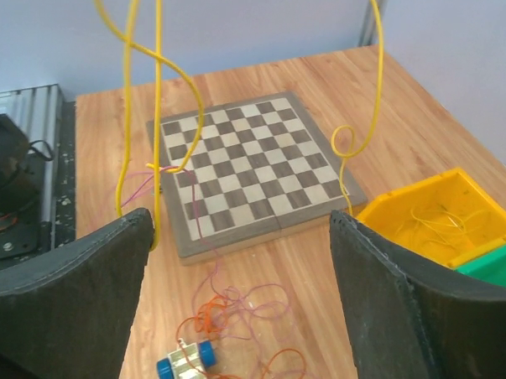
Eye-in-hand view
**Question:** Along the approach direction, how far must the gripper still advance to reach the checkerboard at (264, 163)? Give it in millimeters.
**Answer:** 308

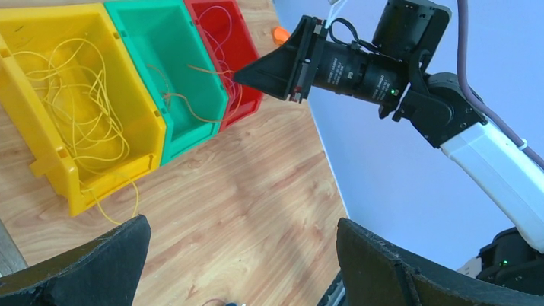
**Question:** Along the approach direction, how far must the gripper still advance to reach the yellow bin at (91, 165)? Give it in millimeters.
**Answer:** 170

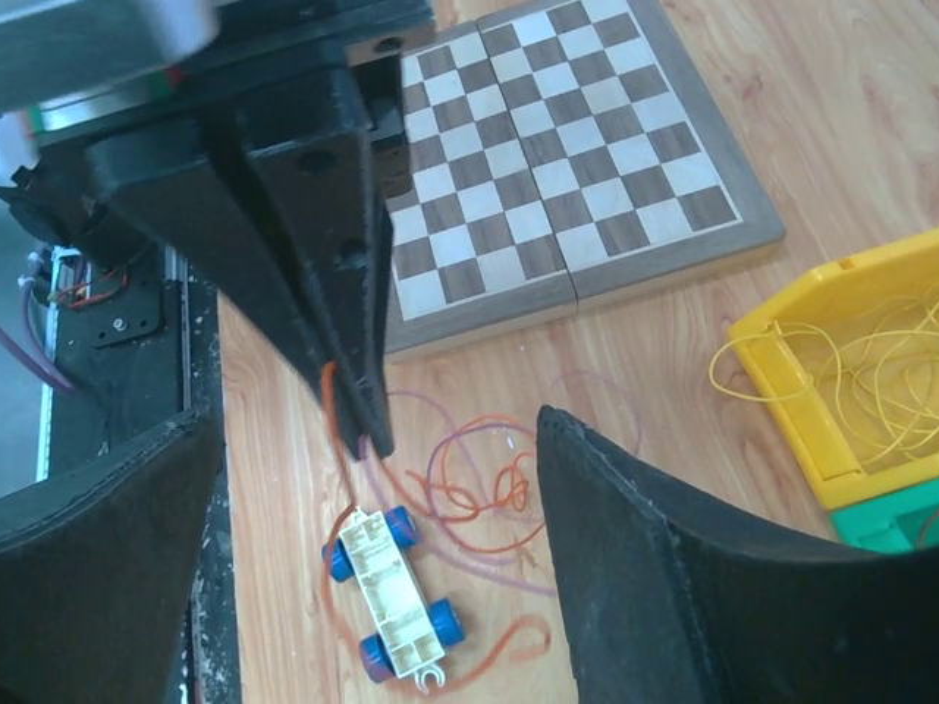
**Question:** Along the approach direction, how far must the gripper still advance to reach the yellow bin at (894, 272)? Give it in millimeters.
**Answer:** 180

